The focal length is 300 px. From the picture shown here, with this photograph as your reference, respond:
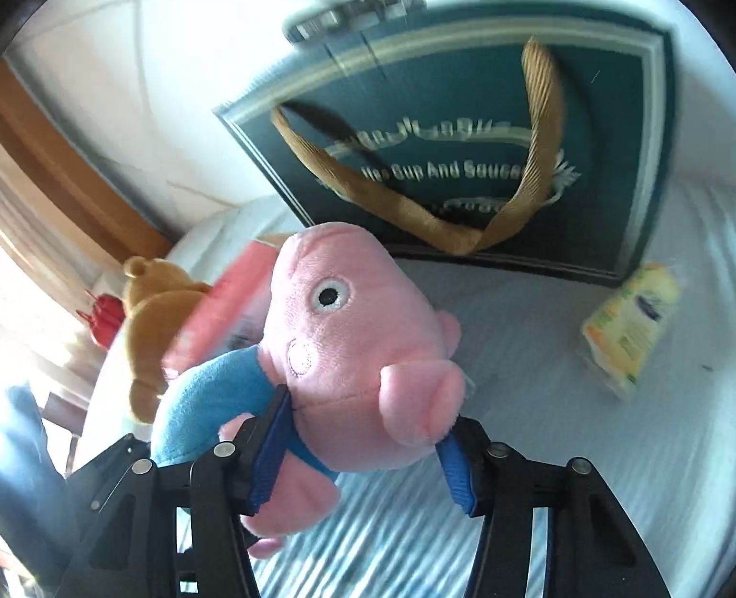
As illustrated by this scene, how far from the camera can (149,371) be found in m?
0.178

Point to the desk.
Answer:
[624, 443]

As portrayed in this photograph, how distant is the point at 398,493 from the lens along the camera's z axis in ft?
0.478

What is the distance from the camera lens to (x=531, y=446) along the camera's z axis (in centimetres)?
13.0

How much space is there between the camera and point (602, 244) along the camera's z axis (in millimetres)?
125

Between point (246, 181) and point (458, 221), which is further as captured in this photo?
point (246, 181)

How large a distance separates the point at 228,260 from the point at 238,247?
0.024m

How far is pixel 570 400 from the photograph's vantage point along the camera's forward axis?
133 mm

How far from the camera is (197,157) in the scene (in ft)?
1.364

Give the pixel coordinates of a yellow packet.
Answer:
(631, 318)

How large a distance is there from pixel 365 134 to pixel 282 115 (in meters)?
0.051

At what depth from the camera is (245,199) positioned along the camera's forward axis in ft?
1.604

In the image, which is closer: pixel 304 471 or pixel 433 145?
pixel 304 471

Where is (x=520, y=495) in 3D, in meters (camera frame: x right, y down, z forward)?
(0.038, 0.047, 0.054)

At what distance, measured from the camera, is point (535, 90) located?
75 millimetres

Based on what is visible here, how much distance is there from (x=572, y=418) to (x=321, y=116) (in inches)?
8.44

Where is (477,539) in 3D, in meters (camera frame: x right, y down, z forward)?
(0.060, 0.128, 0.112)

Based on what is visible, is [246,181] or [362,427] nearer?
[362,427]

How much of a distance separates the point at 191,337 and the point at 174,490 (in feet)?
0.407

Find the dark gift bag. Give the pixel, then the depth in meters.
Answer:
(463,131), 0.114 meters
